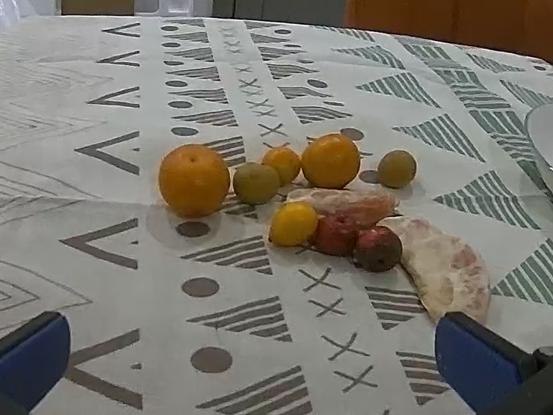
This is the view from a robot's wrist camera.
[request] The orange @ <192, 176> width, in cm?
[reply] Roughly 4.0 cm.
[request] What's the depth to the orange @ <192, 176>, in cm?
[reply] Roughly 30.5 cm.
